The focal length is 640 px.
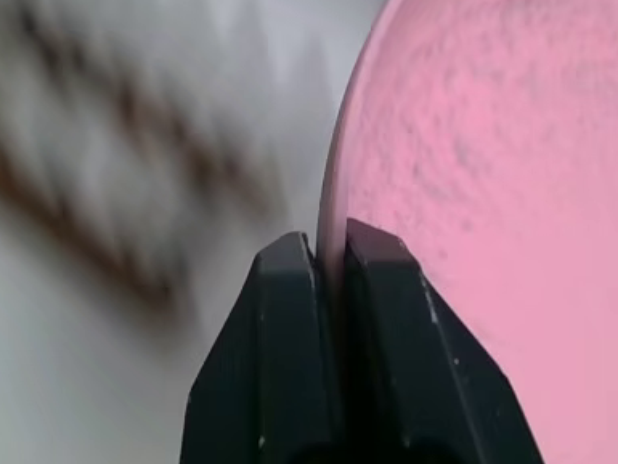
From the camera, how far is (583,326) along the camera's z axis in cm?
13.7

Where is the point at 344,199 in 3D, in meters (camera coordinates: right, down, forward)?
(0.005, -0.005, 0.092)

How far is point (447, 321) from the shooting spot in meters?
0.07

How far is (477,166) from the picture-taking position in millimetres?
134

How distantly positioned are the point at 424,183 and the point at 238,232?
0.751 ft

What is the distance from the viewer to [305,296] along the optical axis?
7.4 centimetres

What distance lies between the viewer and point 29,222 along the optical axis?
1.009 feet

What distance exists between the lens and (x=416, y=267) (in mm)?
79

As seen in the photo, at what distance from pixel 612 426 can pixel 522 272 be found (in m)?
0.04

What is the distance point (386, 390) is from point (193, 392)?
2.0 cm

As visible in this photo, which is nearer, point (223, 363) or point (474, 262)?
point (223, 363)

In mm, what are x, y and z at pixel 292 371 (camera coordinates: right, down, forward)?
(-2, 14, 66)

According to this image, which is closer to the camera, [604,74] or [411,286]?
[411,286]

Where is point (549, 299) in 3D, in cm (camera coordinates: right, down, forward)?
(4.9, 1.4, 13.5)

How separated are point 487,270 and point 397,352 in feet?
0.22

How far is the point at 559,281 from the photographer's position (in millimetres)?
137

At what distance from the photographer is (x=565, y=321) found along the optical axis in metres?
0.14

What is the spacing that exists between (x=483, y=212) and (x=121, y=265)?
22.3 cm

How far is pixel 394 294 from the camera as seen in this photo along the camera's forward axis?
7.5 centimetres

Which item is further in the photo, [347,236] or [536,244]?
[536,244]

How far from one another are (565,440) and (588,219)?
48mm
